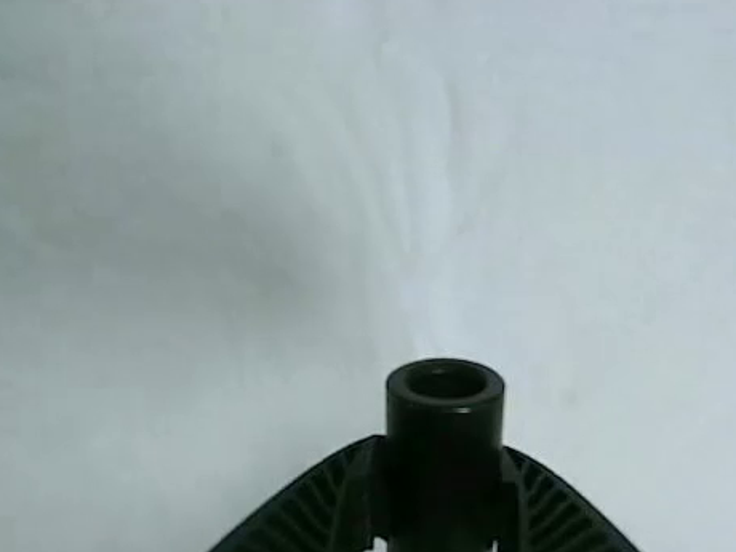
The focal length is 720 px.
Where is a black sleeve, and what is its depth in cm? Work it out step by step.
Position in the image: (444, 498)
Opposite edges: (378, 478), (516, 478)
Size in the image = 516 − 378 = 138 px
True size ≈ 2.5 cm
Distance = focal length × true size / size in the image = 720 × 2.5 / 138 = 13.0 cm
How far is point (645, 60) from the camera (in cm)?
17.2
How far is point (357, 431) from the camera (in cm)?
19.1
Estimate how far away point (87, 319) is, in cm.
18.1
